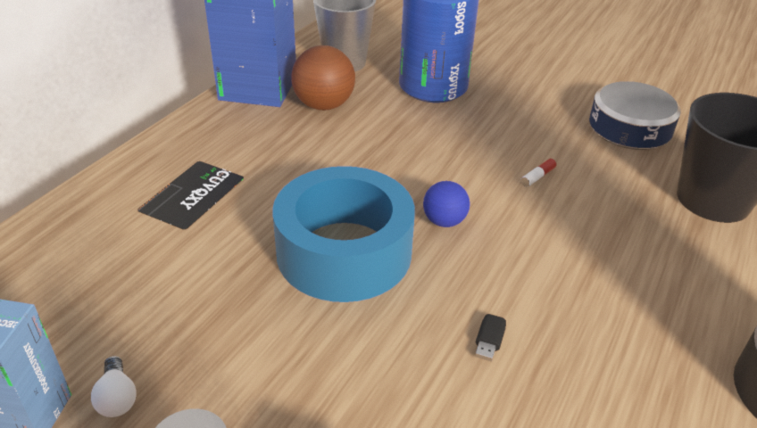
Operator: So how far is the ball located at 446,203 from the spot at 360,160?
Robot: 13.1 cm
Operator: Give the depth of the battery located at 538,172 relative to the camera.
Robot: 65.6 cm
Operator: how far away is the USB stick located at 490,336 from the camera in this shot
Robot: 50.1 cm
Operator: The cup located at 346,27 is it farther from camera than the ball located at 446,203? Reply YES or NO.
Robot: YES
